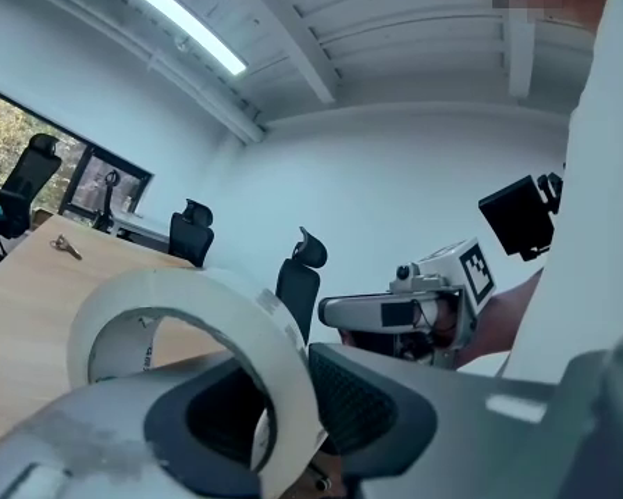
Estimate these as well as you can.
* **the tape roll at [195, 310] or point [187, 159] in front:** The tape roll at [195, 310].
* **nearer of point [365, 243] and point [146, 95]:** Point [365, 243].
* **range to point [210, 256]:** 2.3 meters.
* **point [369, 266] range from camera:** 1.4 meters.
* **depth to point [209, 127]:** 2.7 meters.
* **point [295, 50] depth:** 1.4 meters.
